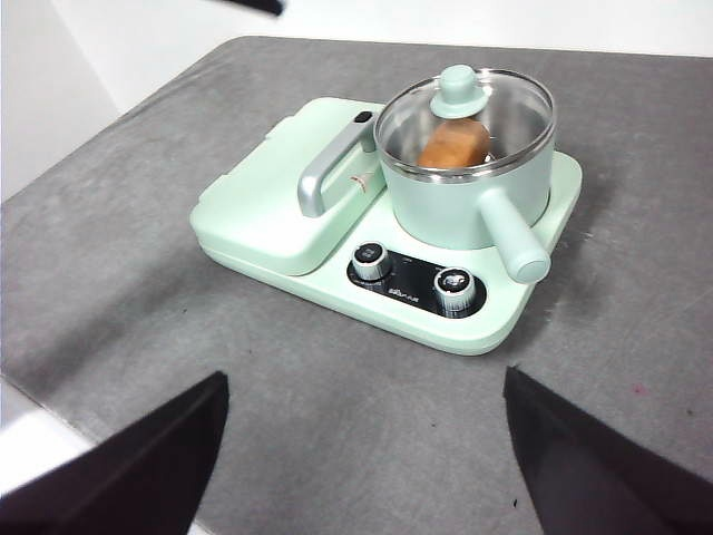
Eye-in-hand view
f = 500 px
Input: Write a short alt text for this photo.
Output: A pale green countertop cooker with a small lidded pot sits on a dark grey surface.
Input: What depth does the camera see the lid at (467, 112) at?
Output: 16.7 inches
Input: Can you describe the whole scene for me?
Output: A mint green cooking appliance with two control knobs stands on a dark grey surface, with a covered section on one side and a pot on the other. A brown item can be seen inside the pot through its clear lid. Dark gripper fingers show at the bottom of the view, and there is a white area behind the surface.
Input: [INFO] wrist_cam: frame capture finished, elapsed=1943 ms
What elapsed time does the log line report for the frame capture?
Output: 1943 ms
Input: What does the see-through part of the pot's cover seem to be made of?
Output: Clear glass
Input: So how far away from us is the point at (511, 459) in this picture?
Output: 15.0 inches
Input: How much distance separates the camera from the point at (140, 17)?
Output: 48.2 inches
